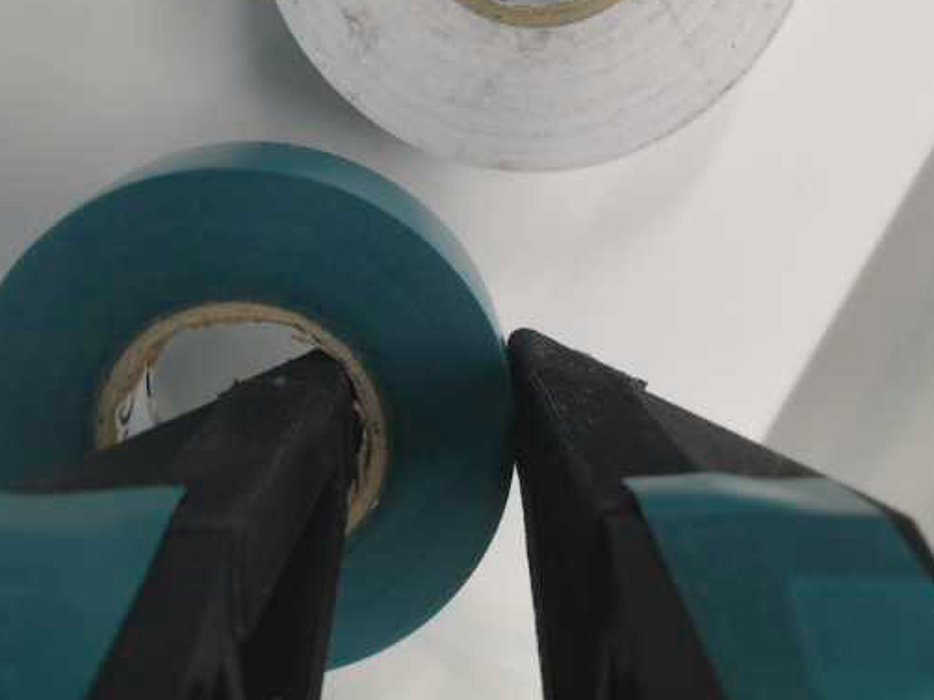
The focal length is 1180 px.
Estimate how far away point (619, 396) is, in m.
0.132
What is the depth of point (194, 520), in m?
0.098
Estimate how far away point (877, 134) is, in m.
0.192
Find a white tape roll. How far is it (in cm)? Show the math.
Position in the image: (483, 80)
Edge pixels: (290, 26), (777, 26)
Apparent size = 777 - 290 = 487 px
Actual size ≈ 6.9 cm
Depth = focal length · actual size / apparent size = 1180 · 6.9 / 487 = 16.7 cm
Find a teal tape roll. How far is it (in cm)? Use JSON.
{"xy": [285, 227], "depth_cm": 13.1}
